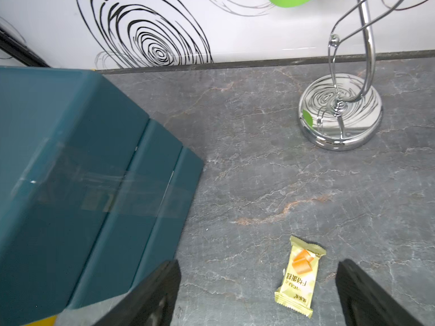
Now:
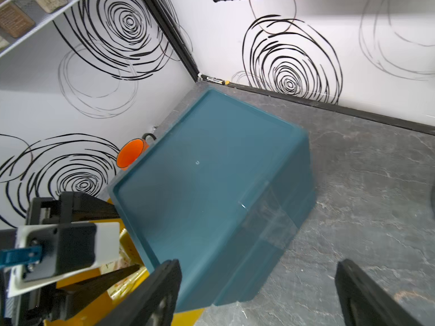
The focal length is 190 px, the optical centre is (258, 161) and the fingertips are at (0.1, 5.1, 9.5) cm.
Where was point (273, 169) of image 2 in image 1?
[68, 127]
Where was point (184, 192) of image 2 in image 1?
out of view
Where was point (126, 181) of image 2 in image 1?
out of view
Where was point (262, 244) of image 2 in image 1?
[123, 219]
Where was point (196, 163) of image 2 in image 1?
out of view
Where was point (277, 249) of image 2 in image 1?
[168, 219]
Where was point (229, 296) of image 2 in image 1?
[100, 292]
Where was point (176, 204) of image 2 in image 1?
out of view
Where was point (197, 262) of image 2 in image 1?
out of view
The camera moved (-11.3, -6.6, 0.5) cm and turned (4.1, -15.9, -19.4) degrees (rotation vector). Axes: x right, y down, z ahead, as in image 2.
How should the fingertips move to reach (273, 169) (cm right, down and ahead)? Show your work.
Match in image 1: (68, 127)
Lens distortion: small
Without the rotation = (68, 127) rotated by (-4.1, 15.9, 19.4) degrees = (168, 104)
Shift in x = 168 - 273 = -105 px
Pixels from centre = 168 - 258 = -90 px
Depth = (focal length * move right - pixels from centre * move ahead) / shift = (190 * (-11.3) - (-90) * 0.5) / (-105) = (-2147 - (-45)) / (-105) = -2102 / (-105) = 20.0 cm
Right of the camera = (x - centre x) * depth / focal length = (273 - 258) * 20.0 / 190 = 1.6 cm
Down from the camera = (y - centre y) * depth / focal length = (169 - 161) * 20.0 / 190 = 0.8 cm
Offset = (right, down, depth) - fingertips = (1.6, 0.8, 20.0) - (0.1, 5.1, 9.5) = (1.5, -4.3, 10.5) cm
Between the fingers? no
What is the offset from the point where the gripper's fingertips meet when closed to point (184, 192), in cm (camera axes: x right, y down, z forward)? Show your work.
Match in image 1: out of view, so can't triangulate
Estimated depth ~ 21.7 cm
Right of the camera ~ -8.5 cm
Down from the camera ~ 3.3 cm
Offset = (right, down, depth) - fingertips = (-8.5, 3.3, 21.7) - (0.1, 5.1, 9.5) = (-8.6, -1.8, 12.2) cm
Between the fingers? no
